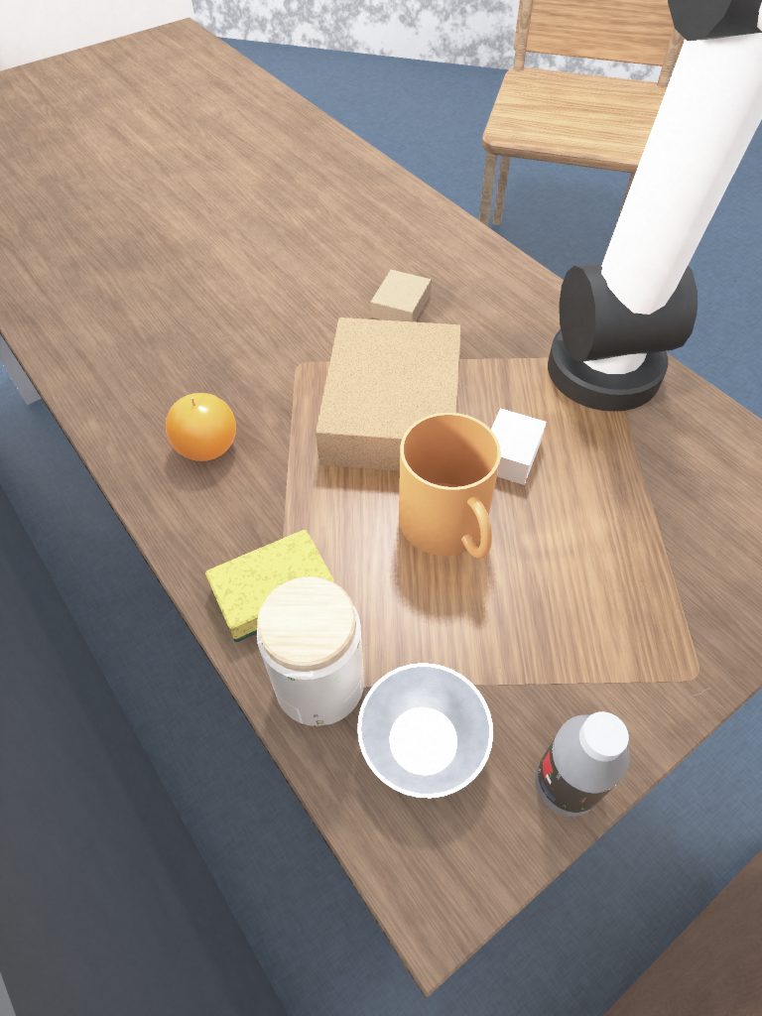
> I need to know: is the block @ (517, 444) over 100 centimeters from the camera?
No
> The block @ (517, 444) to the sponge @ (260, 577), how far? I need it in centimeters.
30.3 centimeters
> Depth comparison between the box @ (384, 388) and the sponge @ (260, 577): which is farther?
The box
